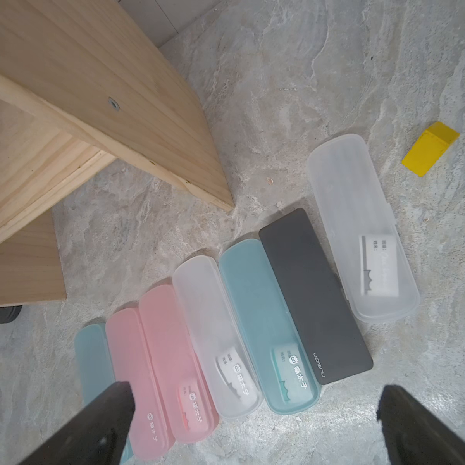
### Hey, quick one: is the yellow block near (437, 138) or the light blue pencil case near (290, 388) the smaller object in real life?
the yellow block

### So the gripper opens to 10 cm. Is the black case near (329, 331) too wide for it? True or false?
false

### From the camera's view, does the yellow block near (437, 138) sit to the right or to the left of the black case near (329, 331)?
right

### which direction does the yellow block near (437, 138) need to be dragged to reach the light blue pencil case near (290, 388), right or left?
left

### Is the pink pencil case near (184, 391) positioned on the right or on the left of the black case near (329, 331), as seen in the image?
left

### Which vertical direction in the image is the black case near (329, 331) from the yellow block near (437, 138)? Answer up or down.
down

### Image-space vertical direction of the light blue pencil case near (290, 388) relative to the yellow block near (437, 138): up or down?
down

